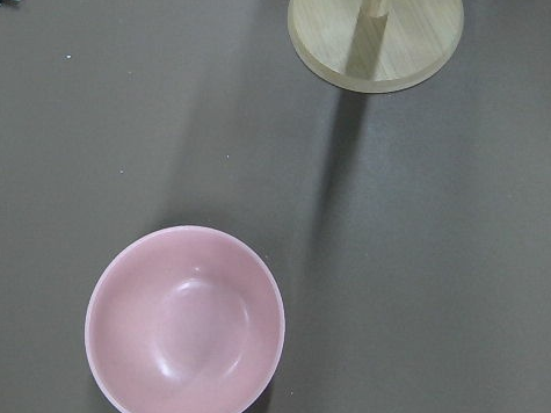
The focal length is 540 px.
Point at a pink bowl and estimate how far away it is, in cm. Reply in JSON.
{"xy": [185, 318], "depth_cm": 41.2}
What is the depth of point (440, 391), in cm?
38.1
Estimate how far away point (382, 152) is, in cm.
43.9
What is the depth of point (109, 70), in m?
0.487
